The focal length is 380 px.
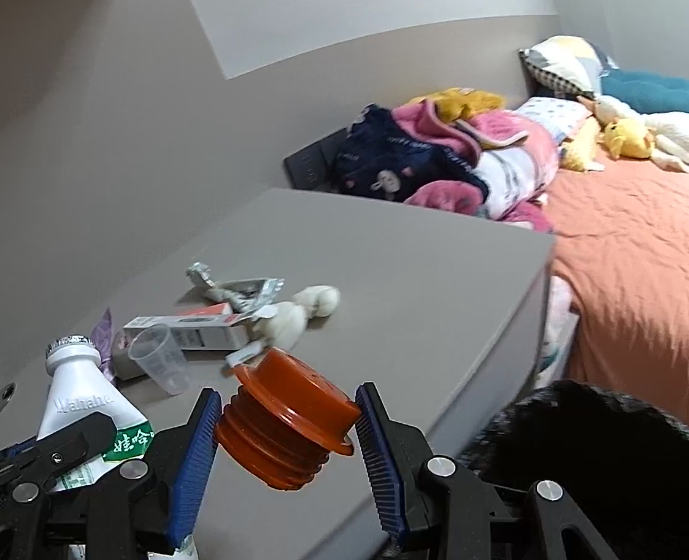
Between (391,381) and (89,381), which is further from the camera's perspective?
(391,381)

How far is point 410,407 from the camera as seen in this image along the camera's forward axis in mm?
243

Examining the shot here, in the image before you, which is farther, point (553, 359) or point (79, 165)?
point (553, 359)

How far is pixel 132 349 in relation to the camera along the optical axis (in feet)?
0.93

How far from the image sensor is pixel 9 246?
37.5 centimetres

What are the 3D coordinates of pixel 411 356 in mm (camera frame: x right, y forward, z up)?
(51, 278, -57)

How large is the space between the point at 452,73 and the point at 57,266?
1122mm

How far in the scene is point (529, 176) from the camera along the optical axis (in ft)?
2.51

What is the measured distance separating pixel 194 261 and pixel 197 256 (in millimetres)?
12

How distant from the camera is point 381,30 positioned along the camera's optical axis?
0.77 metres

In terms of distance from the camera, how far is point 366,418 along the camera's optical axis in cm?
10.2

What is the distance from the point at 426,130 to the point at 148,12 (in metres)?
0.51

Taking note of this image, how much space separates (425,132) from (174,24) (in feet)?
1.53

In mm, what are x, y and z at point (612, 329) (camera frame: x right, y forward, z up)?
(534, 603, -84)

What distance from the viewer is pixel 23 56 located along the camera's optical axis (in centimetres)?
30.8

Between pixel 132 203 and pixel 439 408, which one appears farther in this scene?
pixel 132 203

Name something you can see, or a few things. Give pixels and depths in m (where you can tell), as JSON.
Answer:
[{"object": "orange sheet", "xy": [656, 270]}, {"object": "black-lined bin", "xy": [624, 503]}, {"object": "orange ribbed cap", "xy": [287, 423], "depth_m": 0.092}, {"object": "small white plush", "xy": [293, 312], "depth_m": 0.320}]

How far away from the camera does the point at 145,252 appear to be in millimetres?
539
